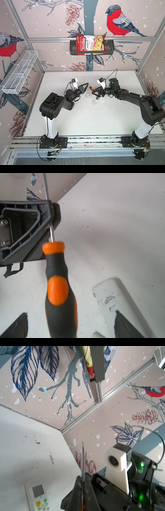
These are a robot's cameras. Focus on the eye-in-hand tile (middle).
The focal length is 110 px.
The orange-and-black screwdriver near (59, 291) lies at roughly 80 mm from the camera.
The white remote control near (115, 299) lies at roughly 197 mm from the camera.
Relative to the gripper, the white remote control near (115, 299) is on the right.
